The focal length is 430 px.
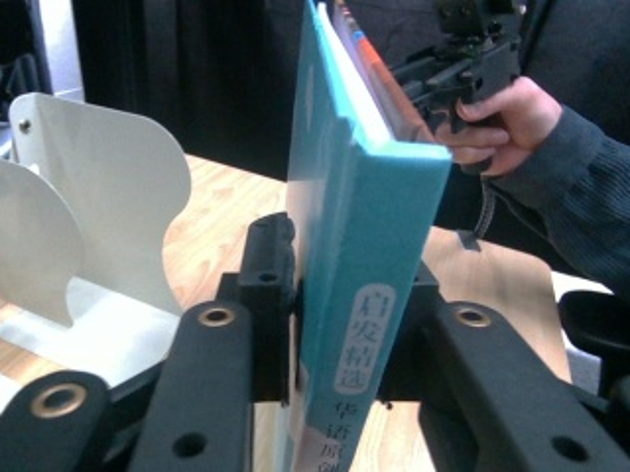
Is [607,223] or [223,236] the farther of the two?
[223,236]

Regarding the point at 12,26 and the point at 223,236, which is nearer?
the point at 223,236

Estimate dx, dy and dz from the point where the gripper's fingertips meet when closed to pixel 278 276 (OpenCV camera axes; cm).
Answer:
(-0.7, 0.0, -3.0)

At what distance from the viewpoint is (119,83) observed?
1438mm

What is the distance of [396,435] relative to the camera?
0.996 ft

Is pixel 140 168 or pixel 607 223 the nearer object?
pixel 140 168

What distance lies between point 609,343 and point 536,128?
0.674 ft

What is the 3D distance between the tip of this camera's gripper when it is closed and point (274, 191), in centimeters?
49.5

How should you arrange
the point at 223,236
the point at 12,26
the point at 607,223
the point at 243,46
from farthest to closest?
the point at 243,46
the point at 12,26
the point at 223,236
the point at 607,223

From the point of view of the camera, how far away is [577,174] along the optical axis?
0.38 m

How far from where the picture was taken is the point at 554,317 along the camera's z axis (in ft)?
1.47

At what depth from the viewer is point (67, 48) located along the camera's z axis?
89.05 inches

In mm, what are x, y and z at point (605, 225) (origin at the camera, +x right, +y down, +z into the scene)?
(243, -9, 379)

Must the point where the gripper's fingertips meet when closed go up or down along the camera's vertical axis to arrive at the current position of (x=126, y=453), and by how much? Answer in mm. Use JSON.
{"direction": "down", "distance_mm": 23}

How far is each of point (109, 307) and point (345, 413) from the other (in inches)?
13.55

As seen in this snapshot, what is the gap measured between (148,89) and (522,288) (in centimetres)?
143.5

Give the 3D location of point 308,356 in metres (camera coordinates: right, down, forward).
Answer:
(-0.001, 0.021, 0.075)

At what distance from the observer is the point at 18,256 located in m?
0.29

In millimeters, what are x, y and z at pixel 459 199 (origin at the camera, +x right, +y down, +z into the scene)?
(435, -111, 1337)

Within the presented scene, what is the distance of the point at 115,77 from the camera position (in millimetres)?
1429

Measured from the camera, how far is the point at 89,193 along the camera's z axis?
33.3 cm

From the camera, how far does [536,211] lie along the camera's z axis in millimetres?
421

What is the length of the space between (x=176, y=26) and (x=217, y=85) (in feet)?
0.79

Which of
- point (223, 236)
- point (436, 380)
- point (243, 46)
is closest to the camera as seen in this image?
point (436, 380)

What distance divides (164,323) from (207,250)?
11.6cm

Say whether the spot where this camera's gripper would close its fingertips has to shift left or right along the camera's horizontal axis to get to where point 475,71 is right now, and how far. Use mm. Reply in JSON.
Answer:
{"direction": "right", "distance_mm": 108}

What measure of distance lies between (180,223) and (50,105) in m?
0.21
